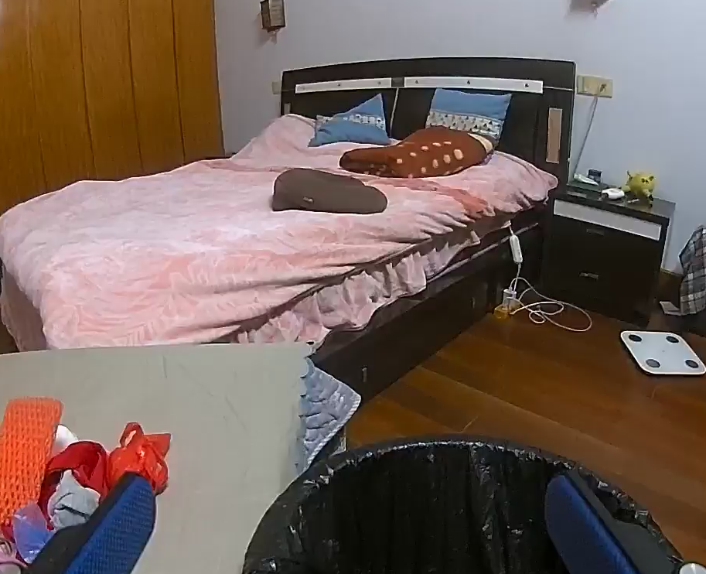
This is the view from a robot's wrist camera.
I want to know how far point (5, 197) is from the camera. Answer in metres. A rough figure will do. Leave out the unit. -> 2.5
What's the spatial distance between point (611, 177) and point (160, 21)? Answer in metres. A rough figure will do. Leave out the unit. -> 3.2
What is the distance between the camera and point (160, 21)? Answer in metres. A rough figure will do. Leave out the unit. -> 3.0
